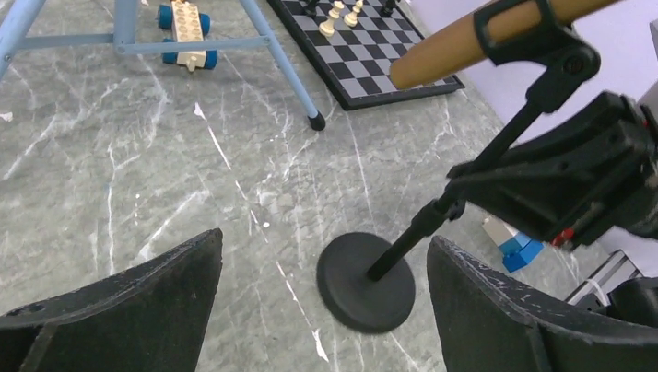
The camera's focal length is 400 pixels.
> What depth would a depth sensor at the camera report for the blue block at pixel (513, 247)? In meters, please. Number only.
0.556
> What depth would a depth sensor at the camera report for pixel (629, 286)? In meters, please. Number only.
0.451
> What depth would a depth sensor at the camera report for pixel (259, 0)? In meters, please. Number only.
0.656
